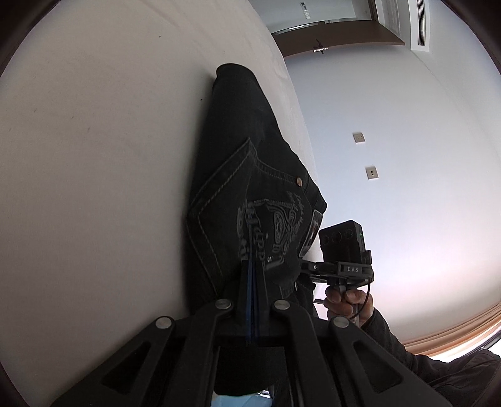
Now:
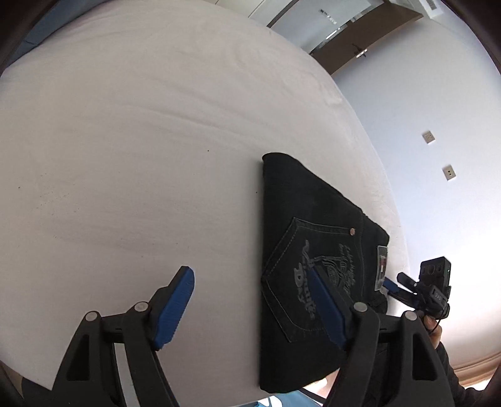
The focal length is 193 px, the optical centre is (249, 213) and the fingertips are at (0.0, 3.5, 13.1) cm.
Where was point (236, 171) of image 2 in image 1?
[188, 72]
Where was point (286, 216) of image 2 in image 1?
[237, 134]
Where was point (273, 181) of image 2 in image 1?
[226, 90]
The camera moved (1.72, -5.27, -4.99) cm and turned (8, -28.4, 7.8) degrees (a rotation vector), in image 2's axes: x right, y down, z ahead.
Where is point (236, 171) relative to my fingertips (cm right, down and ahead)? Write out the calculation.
Same point in image 1: (188, 72)
Lens distortion: too large to triangulate
Depth ≈ 20.6 cm
Right of the camera = (x - centre x) × depth / focal length = (236 - 249) × 20.6 / 193 = -1.4 cm
Down from the camera = (y - centre y) × depth / focal length = (171 - 213) × 20.6 / 193 = -4.5 cm
Offset = (right, down, depth) - fingertips = (-1.4, -4.5, 20.6) - (0.0, 3.5, 13.1) = (-1.4, -8.0, 7.5) cm
Between the fingers? no
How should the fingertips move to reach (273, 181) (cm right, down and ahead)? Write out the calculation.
Same point in image 1: (226, 90)
Lens distortion: too large to triangulate
Depth ≈ 20.3 cm
Right of the camera = (x - centre x) × depth / focal length = (273 - 249) × 20.3 / 193 = 2.5 cm
Down from the camera = (y - centre y) × depth / focal length = (181 - 213) × 20.3 / 193 = -3.4 cm
Offset = (right, down, depth) - fingertips = (2.5, -3.4, 20.3) - (0.0, 3.5, 13.1) = (2.5, -6.9, 7.2) cm
Between the fingers? no
